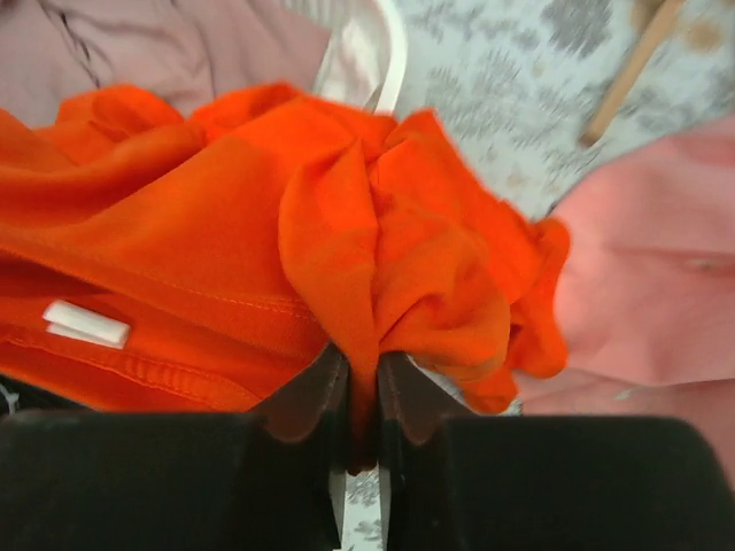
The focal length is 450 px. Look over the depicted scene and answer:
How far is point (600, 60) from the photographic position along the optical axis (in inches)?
14.55

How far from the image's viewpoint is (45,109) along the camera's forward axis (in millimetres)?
315

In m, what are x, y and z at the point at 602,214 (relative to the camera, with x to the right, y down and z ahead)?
(0.182, -0.052, 0.348)

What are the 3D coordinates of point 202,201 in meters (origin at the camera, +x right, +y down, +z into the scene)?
(-0.060, -0.029, 0.163)

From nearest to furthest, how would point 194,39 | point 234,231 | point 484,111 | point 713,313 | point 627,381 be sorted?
point 234,231 → point 713,313 → point 627,381 → point 194,39 → point 484,111

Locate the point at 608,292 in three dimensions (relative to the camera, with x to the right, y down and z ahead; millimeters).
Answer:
(185, 9, 345)

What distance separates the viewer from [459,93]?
37.9cm

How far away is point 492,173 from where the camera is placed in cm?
37.2

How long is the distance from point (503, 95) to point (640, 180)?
0.418 ft

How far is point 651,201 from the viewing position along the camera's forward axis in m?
0.322

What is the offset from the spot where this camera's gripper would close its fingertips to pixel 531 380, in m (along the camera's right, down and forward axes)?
(0.126, 0.057, 0.193)

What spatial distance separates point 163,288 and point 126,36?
0.856ft

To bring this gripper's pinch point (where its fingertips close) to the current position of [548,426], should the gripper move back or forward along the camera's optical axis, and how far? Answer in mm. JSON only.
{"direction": "back", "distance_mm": 116}

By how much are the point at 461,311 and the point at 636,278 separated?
0.812ft

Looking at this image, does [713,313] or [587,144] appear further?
[587,144]

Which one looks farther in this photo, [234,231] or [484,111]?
[484,111]

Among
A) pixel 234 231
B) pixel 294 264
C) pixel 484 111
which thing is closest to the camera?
pixel 294 264

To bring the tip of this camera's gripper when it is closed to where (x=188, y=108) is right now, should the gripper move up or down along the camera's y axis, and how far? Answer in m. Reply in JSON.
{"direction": "up", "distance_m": 0.138}

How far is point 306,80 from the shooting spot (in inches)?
13.22

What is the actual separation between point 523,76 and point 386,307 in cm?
32.6

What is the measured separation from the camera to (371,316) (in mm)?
123

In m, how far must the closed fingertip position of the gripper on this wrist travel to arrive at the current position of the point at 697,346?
0.225

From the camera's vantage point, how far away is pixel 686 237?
0.289 meters

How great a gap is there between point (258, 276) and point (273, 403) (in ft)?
0.257

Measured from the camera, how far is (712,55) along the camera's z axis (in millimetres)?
361

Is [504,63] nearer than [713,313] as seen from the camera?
No

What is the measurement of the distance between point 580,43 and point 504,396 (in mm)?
296
